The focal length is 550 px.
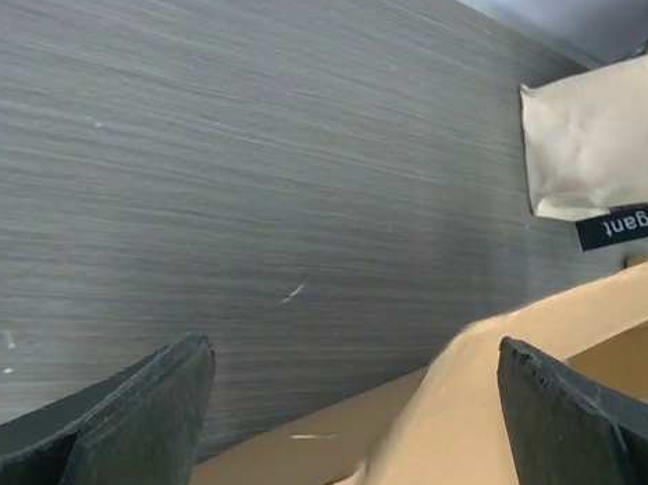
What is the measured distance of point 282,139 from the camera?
44.2cm

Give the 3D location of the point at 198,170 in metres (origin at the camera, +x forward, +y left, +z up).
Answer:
(0.400, 0.089, 0.051)

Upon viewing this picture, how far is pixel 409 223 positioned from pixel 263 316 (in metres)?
0.169

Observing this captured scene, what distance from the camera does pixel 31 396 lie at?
32.0 centimetres

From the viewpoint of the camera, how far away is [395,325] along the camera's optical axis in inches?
18.33

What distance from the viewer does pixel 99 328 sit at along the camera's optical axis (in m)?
0.346

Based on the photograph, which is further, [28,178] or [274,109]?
[274,109]

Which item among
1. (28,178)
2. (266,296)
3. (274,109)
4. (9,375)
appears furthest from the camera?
(274,109)

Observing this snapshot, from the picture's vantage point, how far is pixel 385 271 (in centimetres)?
47.1

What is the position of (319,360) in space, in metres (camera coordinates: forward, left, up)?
(0.421, 0.003, -0.092)

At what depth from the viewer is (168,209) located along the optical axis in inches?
15.10

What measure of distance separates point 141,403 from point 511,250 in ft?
1.693

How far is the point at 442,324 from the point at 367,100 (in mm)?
214

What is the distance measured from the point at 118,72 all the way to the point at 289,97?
0.130m

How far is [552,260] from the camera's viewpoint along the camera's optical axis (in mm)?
597

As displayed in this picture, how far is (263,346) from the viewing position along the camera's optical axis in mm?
399

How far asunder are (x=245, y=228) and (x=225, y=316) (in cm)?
6.7

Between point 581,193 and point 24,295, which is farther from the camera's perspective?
point 581,193

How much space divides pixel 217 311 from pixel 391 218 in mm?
180

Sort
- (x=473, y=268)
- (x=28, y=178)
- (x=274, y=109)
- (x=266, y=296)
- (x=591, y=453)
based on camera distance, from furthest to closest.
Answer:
1. (x=473, y=268)
2. (x=274, y=109)
3. (x=266, y=296)
4. (x=28, y=178)
5. (x=591, y=453)

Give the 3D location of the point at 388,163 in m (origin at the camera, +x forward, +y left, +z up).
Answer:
(0.496, -0.059, 0.071)

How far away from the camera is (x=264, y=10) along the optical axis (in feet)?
1.498
